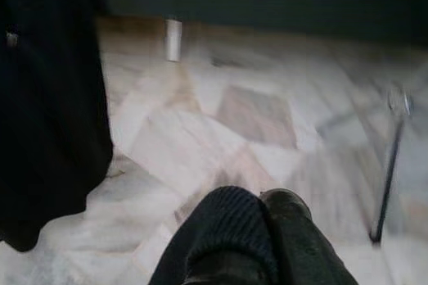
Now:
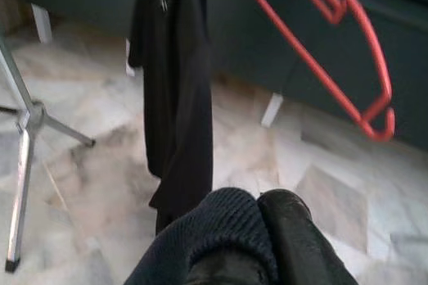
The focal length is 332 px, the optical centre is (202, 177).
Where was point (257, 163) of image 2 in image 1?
[173, 97]
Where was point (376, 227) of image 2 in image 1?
[300, 124]
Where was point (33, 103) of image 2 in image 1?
out of view
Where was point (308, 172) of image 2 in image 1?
[227, 92]
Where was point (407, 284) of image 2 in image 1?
[339, 165]
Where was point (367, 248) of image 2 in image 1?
[296, 144]
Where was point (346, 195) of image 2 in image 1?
[267, 103]
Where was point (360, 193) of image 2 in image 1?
[280, 98]
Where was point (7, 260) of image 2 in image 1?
out of view
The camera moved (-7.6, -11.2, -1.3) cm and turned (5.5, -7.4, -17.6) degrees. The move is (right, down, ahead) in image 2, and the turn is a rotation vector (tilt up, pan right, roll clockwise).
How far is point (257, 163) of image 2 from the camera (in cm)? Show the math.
Same point in image 1: (173, 97)
Lens distortion: small
Without the rotation = (173, 97) rotated by (-5.5, 7.4, 17.6) degrees = (236, 131)
Parallax in y = 131 − 163 = -32 px
Pixels from centre = 131 − 177 = -46 px
Depth = (focal length × move down − pixels from centre × move ahead) / parallax = (332 × (-11.2) − (-46) × (-1.3)) / (-32) = (-3718.4 − 59.8) / (-32) = -3778.2 / (-32) = 118.1 cm
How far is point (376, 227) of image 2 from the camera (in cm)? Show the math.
Same point in image 1: (300, 124)
Lens distortion: small
Without the rotation = (300, 124) rotated by (-5.5, 7.4, 17.6) degrees = (355, 194)
Parallax in y = 194 − 227 = -33 px
Pixels from centre = 194 − 177 = 17 px
Depth = (focal length × move down − pixels from centre × move ahead) / parallax = (332 × (-11.2) − 17 × (-1.3)) / (-33) = (-3718.4 − (-22.1)) / (-33) = -3696.3 / (-33) = 112.0 cm
